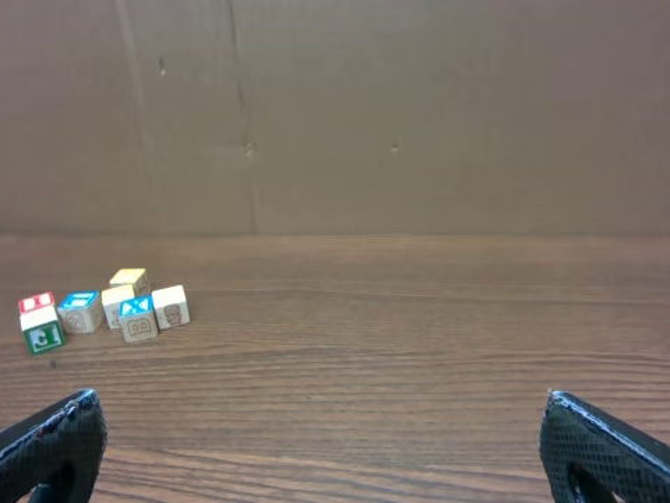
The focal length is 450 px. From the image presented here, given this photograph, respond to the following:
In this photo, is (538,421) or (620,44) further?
(620,44)

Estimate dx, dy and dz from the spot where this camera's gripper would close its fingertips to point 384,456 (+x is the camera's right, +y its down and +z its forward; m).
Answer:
(0.036, 0.102, 0.209)

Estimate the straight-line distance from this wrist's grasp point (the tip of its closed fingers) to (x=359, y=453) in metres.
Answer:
0.235

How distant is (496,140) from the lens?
0.567 m

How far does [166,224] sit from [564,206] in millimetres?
551

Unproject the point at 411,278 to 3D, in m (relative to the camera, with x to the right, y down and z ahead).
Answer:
(0.086, 0.031, 0.519)

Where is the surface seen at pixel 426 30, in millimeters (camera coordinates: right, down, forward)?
(104, -254, 520)

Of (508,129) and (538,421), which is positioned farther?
(508,129)

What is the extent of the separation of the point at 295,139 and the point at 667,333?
44.9 cm

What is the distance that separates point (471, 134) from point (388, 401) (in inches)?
14.27

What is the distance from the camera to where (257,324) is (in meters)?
0.446

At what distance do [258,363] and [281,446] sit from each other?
9.2 centimetres

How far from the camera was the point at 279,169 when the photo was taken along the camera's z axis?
23.95 inches

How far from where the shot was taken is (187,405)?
0.350m

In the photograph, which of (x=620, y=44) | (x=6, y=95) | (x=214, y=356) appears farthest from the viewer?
(x=6, y=95)

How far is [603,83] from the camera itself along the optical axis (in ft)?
1.730

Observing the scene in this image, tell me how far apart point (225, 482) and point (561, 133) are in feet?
1.723

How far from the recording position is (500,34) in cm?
51.5

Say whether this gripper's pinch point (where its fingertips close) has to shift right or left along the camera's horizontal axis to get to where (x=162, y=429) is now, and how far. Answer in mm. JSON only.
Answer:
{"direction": "left", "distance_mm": 124}

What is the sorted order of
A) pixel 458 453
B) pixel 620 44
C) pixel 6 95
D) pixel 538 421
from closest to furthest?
pixel 458 453 → pixel 538 421 → pixel 620 44 → pixel 6 95

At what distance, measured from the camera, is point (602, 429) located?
7.7 centimetres

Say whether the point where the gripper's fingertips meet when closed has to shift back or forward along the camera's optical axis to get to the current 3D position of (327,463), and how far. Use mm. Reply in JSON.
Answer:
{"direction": "forward", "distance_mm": 205}

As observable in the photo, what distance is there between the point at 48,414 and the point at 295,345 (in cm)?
34.2

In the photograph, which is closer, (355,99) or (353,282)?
(353,282)

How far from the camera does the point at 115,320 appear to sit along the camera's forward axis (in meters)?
0.440

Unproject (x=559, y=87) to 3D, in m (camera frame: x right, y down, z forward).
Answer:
(0.261, -0.192, 0.534)

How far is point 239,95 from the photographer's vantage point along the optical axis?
1.875 ft
